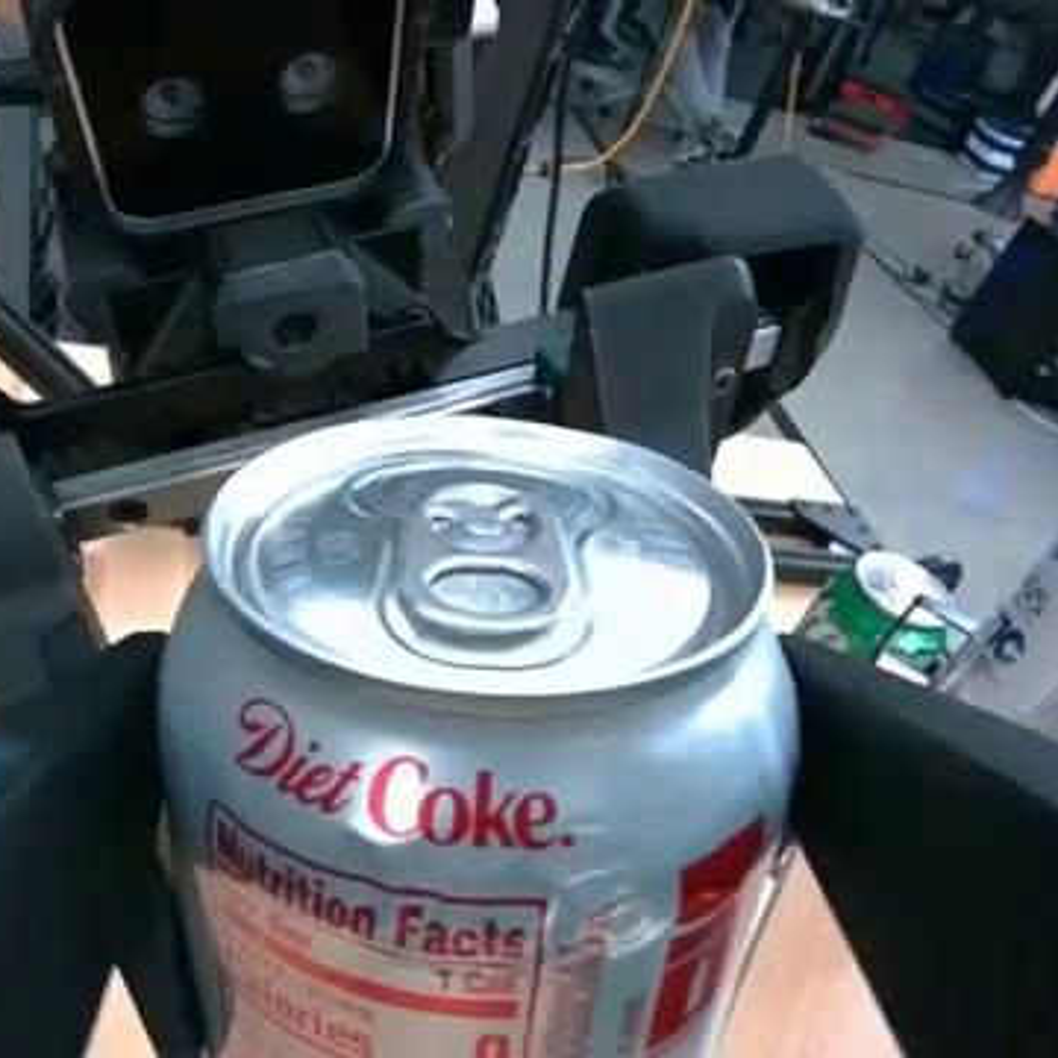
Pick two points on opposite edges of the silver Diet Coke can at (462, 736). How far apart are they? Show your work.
Real size ≈ 5.7 cm
Edge pixels: (163, 736), (797, 736)
Size in pixels = 797 - 163 = 634 px
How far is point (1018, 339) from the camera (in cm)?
299.7
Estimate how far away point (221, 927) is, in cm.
8.6
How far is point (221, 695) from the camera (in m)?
0.08
